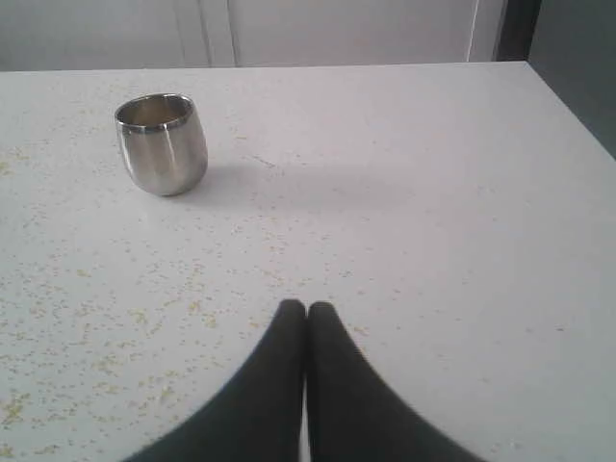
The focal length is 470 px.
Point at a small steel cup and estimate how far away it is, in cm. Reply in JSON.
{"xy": [161, 139], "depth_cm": 39.9}
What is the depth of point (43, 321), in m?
0.332
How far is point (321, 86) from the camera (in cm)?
66.3
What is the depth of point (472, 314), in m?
0.328
